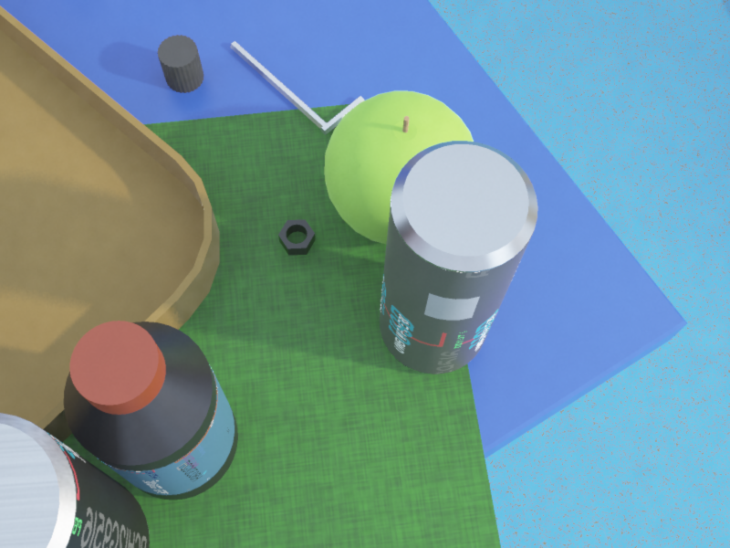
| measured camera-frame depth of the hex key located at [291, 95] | 18.9 inches |
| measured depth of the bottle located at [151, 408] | 12.2 inches |
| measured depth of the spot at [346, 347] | 16.9 inches |
